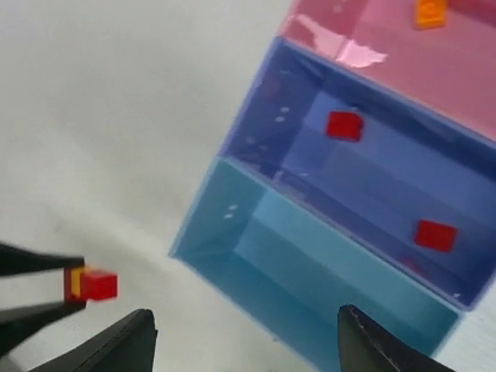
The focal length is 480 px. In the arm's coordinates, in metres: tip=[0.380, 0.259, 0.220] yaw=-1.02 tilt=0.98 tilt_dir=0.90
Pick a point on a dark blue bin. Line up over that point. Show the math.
Dark blue bin: pixel (393, 167)
Going straight down, the gripper lands at: (384, 288)
Error right in the image ≈ 0.009 m
Error up in the image ≈ 0.079 m
Image right, in the arm's axes = (cos(yaw), sin(yaw)) = (cos(-1.02), sin(-1.02)) = (0.523, -0.852)
Image up, in the arm's axes = (-sin(yaw), cos(yaw)) = (0.852, 0.523)
Move = error right · image right + error up · image up = 0.009 · (0.523, -0.852) + 0.079 · (0.852, 0.523) = (0.072, 0.034) m
Goal = tip + move = (0.380, 0.259) + (0.072, 0.034) = (0.452, 0.293) m
Length of the move = √(0.072² + 0.034²) = 0.080 m
Lined up already (within 0.02 m)? 0.080 ≥ 0.02, so no
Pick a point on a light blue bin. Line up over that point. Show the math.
Light blue bin: pixel (296, 253)
Going straight down, the gripper lands at: (384, 288)
Error right in the image ≈ -0.063 m
Error up in the image ≈ 0.025 m
Image right, in the arm's axes = (cos(yaw), sin(yaw)) = (cos(-1.02), sin(-1.02)) = (0.523, -0.852)
Image up, in the arm's axes = (-sin(yaw), cos(yaw)) = (0.852, 0.523)
Move = error right · image right + error up · image up = -0.063 · (0.523, -0.852) + 0.025 · (0.852, 0.523) = (-0.012, 0.067) m
Goal = tip + move = (0.380, 0.259) + (-0.012, 0.067) = (0.368, 0.326) m
Length of the move = √((-0.012)² + 0.067²) = 0.068 m
Lined up already (within 0.02 m)? 0.068 ≥ 0.02, so no
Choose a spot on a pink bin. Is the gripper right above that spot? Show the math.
Pink bin: pixel (381, 34)
Going straight down, the gripper lands at: (384, 288)
Error right in the image ≈ 0.003 m
Error up in the image ≈ 0.166 m
Image right, in the arm's axes = (cos(yaw), sin(yaw)) = (cos(-1.02), sin(-1.02)) = (0.523, -0.852)
Image up, in the arm's axes = (-sin(yaw), cos(yaw)) = (0.852, 0.523)
Move = error right · image right + error up · image up = 0.003 · (0.523, -0.852) + 0.166 · (0.852, 0.523) = (0.143, 0.084) m
Goal = tip + move = (0.380, 0.259) + (0.143, 0.084) = (0.523, 0.343) m
Length of the move = √(0.143² + 0.084²) = 0.166 m
Lined up (within 0.02 m)? 0.166 ≥ 0.02, so no
